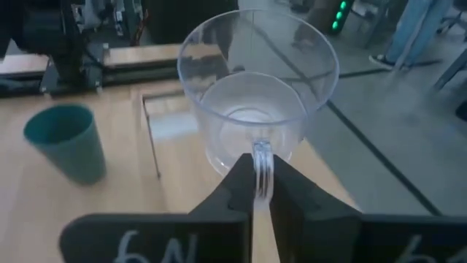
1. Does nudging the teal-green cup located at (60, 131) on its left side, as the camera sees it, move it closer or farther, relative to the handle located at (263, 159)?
closer
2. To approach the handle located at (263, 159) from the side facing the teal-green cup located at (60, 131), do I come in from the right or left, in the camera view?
left
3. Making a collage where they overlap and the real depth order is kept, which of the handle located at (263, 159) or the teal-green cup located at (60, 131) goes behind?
the teal-green cup
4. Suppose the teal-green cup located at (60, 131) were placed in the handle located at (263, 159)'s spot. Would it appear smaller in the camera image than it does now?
no
